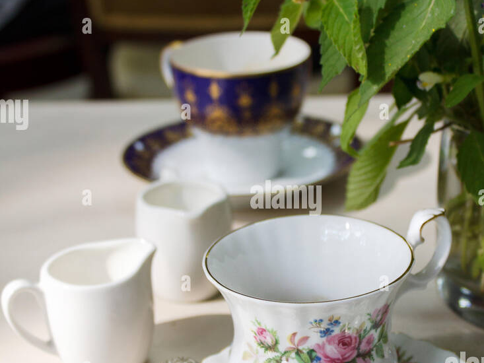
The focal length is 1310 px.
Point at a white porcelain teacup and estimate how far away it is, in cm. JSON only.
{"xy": [317, 315], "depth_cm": 51.2}
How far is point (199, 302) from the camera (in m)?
0.657
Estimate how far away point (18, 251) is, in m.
0.708
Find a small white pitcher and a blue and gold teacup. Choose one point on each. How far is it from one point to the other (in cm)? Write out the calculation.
Small white pitcher: at (181, 235), depth ≈ 63.5 cm
Blue and gold teacup: at (238, 98), depth ≈ 73.4 cm
Difference across the image ≈ 8.0 cm
Depth difference = 73.4 - 63.5 = 9.9 cm
Straight-line distance = √(difference across the image² + depth difference²) = √(8.0² + 9.9²) = 12.7 cm
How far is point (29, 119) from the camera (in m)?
0.919
